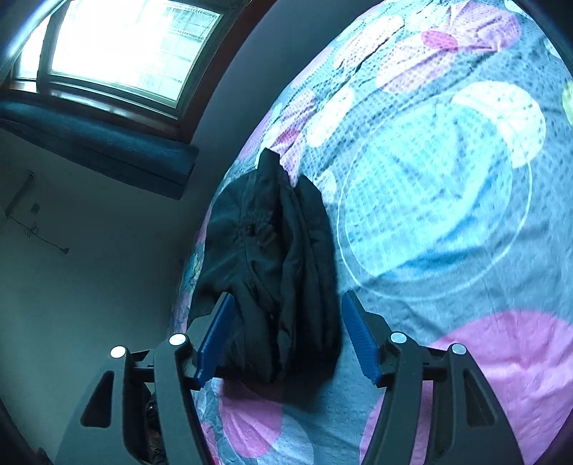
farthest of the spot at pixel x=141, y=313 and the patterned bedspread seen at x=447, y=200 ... spot at pixel x=141, y=313
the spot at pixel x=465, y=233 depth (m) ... 0.096
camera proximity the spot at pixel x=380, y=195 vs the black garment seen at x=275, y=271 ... spot at pixel x=380, y=195
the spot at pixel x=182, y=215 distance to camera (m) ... 1.171
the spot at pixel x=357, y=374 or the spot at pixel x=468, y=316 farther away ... spot at pixel x=357, y=374
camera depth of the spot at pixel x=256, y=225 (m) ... 0.224
